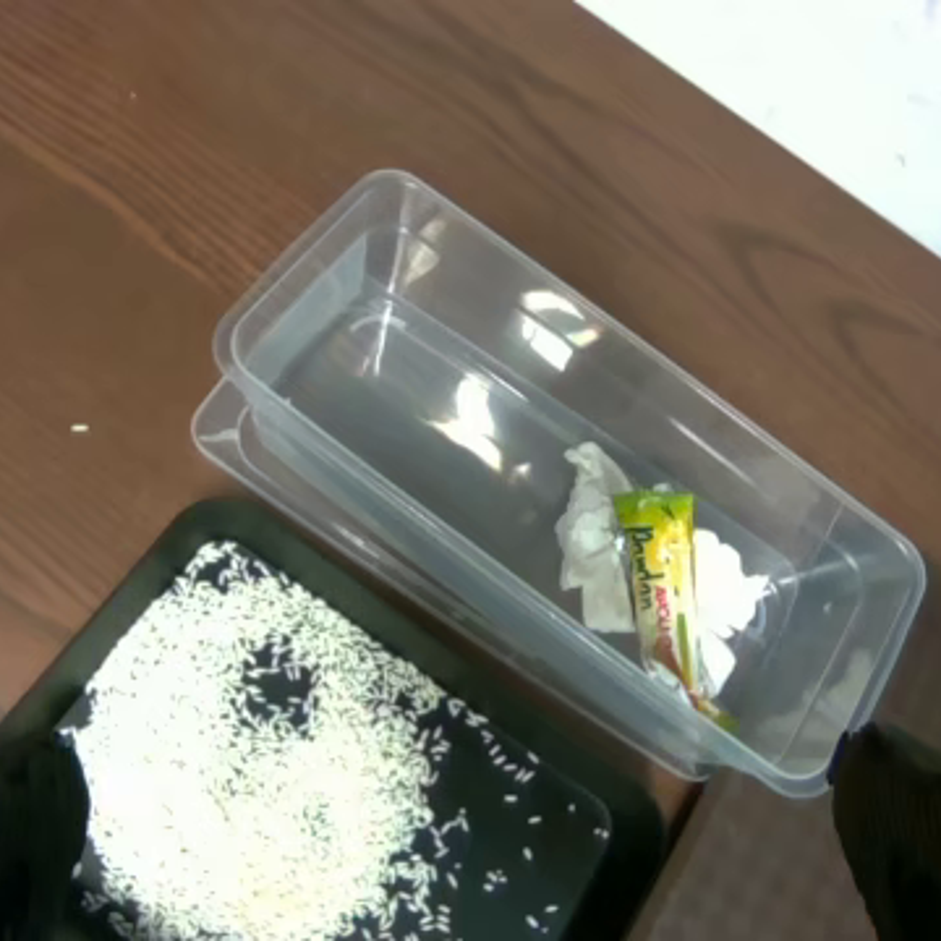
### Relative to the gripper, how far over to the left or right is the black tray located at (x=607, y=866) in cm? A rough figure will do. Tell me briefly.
Something like 8 centimeters to the right.

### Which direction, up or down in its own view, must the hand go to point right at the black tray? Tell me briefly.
The answer is down.

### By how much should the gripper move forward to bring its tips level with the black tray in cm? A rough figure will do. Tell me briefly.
It's 21 centimeters.

